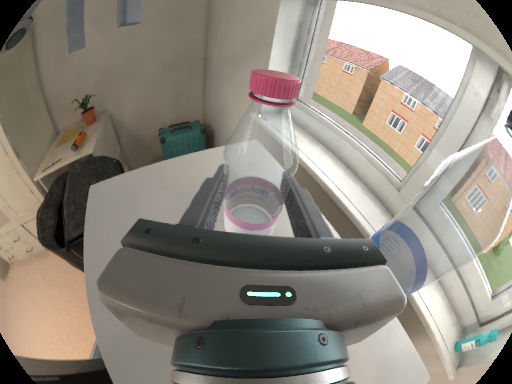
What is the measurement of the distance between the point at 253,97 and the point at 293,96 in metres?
0.03

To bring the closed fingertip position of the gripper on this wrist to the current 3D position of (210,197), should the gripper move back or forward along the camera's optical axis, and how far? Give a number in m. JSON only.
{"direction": "back", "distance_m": 0.082}

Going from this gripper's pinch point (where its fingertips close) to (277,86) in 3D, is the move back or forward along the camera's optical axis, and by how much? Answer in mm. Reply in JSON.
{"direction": "back", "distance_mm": 119}

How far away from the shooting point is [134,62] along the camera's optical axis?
831 millimetres

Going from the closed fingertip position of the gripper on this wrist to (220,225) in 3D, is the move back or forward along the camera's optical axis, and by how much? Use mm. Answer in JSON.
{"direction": "forward", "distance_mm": 95}

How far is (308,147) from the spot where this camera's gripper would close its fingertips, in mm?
466

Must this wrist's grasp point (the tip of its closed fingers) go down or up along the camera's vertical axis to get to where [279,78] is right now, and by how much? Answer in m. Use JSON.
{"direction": "up", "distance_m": 0.047}

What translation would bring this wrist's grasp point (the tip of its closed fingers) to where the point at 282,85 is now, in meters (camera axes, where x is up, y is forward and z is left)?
(0.044, -0.119, -0.016)

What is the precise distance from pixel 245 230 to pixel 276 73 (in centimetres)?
14.5

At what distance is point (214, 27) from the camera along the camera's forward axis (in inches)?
32.66

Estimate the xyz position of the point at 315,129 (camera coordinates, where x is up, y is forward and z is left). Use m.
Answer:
(0.248, 0.642, -0.236)

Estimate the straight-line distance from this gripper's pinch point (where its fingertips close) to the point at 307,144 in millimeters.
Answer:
482

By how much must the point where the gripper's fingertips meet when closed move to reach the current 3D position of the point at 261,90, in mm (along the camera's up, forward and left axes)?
(42, -115, -4)

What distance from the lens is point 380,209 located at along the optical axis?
45.3 centimetres

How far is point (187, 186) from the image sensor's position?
0.35 metres

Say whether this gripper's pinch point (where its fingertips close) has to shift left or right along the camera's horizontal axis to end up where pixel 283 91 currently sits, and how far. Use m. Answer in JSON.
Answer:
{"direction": "right", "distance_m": 0.017}

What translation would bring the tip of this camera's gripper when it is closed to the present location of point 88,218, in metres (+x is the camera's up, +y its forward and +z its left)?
(-0.074, 0.044, 0.356)

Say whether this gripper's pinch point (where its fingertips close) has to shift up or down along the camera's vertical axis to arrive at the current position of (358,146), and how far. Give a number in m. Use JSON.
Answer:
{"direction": "up", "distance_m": 0.134}

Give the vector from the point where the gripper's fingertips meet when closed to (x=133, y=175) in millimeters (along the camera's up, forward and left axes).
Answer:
(21, 140, 290)
